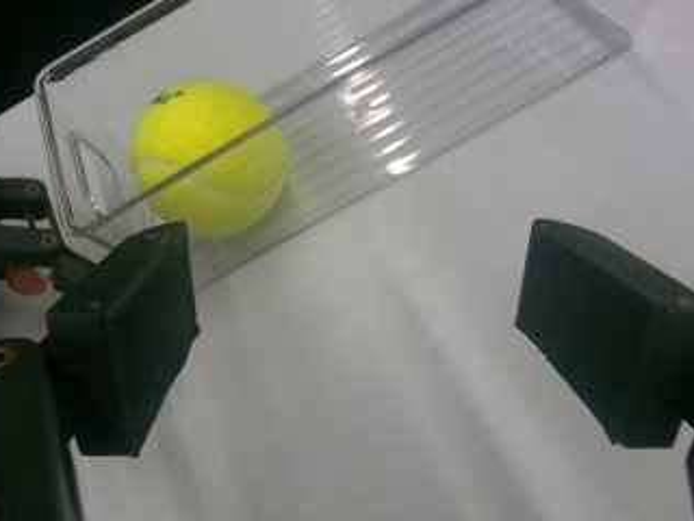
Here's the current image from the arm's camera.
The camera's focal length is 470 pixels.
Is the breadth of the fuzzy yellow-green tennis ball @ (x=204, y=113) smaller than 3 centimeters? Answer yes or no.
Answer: no
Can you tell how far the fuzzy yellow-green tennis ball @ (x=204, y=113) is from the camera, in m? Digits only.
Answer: 0.188
